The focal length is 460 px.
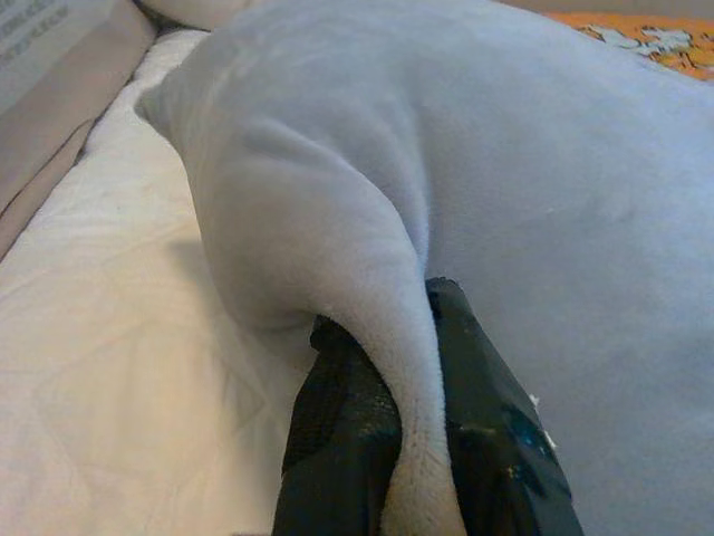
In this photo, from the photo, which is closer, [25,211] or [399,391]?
[399,391]

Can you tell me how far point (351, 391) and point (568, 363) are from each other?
5.2 centimetres

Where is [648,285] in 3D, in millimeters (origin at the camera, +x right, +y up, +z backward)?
(64, -3, -102)

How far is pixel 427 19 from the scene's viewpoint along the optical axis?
0.152 meters

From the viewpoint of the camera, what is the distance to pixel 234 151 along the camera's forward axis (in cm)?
12.1

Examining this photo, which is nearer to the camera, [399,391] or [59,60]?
[399,391]

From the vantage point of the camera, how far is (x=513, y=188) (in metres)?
0.114

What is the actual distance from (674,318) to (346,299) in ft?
0.242

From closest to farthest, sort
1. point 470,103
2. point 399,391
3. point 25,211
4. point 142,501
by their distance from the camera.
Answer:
point 399,391 → point 470,103 → point 142,501 → point 25,211

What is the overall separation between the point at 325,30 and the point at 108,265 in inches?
12.96

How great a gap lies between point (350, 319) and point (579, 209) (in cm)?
7.6

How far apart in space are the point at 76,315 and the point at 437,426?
37.3 centimetres

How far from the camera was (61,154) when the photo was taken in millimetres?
525

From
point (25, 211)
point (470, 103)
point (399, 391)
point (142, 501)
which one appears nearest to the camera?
point (399, 391)

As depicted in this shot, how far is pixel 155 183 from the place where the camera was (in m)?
0.498

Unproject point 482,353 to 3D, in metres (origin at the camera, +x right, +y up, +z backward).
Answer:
(0.018, -0.012, -0.067)

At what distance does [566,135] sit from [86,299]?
0.371 metres

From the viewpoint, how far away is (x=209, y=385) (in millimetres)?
316

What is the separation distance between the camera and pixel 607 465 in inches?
3.18

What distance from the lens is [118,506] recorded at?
258 mm

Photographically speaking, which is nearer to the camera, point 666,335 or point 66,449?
point 666,335

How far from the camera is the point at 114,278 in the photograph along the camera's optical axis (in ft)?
1.271

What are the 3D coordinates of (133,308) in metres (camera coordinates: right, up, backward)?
(-0.178, -0.029, -0.362)
